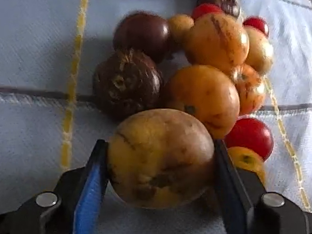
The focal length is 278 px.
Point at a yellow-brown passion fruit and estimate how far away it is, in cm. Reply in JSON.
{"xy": [160, 158], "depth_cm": 10.7}
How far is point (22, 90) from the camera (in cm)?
15.4
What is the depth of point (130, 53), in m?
0.157
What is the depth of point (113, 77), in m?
0.152
